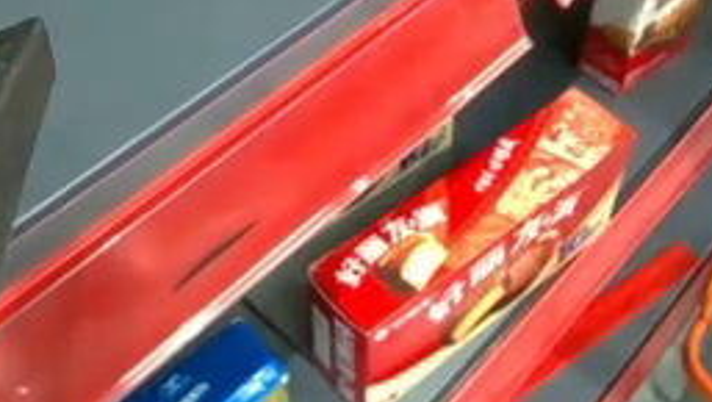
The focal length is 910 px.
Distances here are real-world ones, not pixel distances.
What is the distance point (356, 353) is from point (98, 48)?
367 mm

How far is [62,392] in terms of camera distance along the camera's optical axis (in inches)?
7.99

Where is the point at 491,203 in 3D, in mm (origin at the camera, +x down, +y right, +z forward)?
(0, 85, 590)

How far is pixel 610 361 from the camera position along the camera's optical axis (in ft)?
3.212

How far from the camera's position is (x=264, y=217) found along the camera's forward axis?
232 mm

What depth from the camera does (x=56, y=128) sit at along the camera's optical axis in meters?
0.208

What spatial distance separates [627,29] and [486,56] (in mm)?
507

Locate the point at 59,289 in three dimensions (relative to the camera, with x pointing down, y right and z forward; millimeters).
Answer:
(18, -63, 196)

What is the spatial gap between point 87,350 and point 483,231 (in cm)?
40.0

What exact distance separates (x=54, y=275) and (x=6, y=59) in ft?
0.300

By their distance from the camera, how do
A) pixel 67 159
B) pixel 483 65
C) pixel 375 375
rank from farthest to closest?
pixel 375 375
pixel 483 65
pixel 67 159

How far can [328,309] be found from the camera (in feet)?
1.833

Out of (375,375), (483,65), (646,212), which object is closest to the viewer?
(483,65)

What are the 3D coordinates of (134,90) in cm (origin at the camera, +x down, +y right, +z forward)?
(-2.6, -5.3, 21.6)

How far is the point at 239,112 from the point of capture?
0.219 meters

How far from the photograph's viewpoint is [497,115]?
766 millimetres

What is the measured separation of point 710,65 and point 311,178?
0.677m

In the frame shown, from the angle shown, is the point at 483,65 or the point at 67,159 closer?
the point at 67,159

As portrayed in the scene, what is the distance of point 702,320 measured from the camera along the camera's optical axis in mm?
1063

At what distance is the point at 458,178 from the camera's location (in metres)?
0.601

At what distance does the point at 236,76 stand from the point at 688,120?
25.06 inches

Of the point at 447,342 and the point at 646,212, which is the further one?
the point at 646,212

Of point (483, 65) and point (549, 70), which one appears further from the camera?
point (549, 70)
